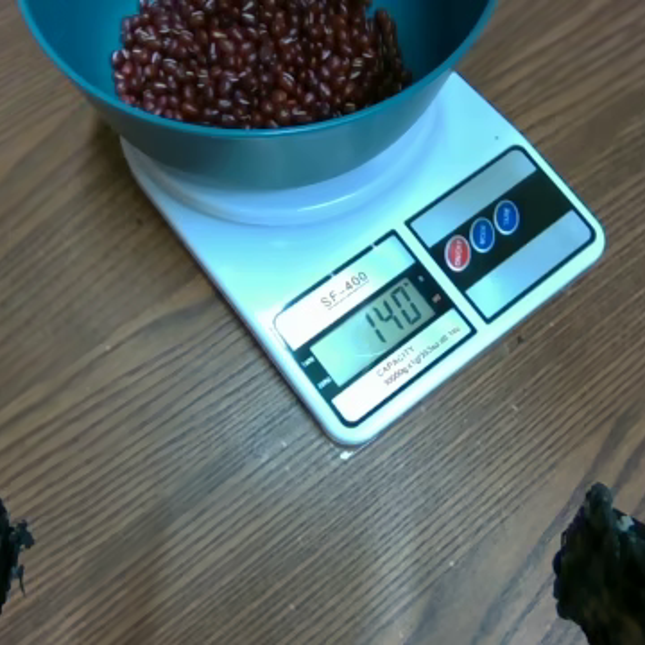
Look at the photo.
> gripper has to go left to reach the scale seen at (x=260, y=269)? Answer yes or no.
Yes
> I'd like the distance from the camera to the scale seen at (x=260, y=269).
About 9.6 inches
